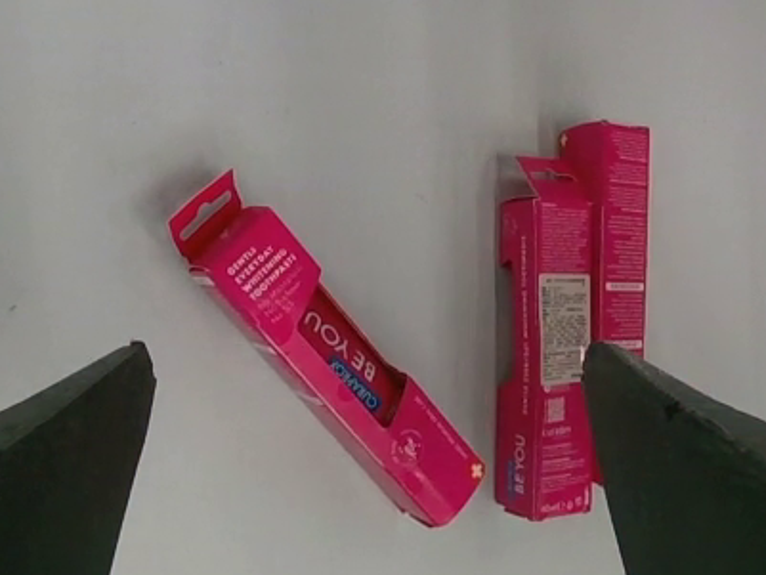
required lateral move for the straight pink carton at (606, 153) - Right.
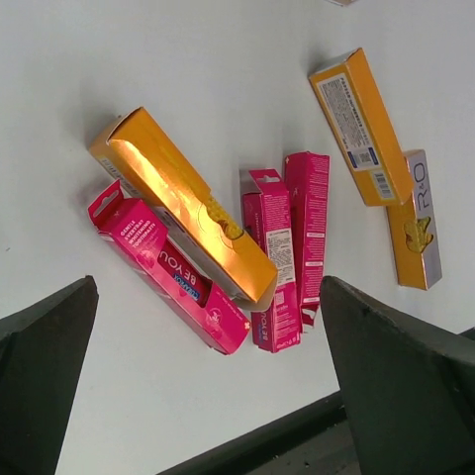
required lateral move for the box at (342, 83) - Right.
